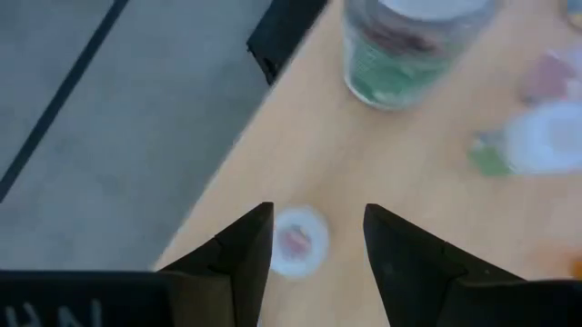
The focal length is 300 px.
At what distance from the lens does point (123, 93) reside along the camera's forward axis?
112.9 cm

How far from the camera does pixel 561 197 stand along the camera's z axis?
177 millimetres

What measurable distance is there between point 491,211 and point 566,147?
56mm

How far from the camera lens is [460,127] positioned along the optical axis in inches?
7.39

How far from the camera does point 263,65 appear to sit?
934 mm

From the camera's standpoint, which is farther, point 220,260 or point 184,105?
point 184,105

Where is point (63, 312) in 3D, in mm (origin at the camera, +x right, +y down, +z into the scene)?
(-29, 18, 36)

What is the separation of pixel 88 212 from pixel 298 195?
1.21m

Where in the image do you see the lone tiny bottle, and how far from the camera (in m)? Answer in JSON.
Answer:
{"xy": [297, 241], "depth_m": 0.193}

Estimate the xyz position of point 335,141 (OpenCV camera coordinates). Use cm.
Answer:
(2.8, -1.7, 19.5)

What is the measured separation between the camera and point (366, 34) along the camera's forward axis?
133 millimetres

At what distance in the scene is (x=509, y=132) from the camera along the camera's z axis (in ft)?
0.53

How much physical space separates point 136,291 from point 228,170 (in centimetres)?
17.3

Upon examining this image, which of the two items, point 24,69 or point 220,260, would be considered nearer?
point 220,260

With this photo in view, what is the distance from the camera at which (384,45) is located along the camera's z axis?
13.2 cm

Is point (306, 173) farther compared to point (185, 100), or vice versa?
point (185, 100)

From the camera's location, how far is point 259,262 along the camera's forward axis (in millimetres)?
82

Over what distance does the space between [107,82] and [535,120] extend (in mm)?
1339
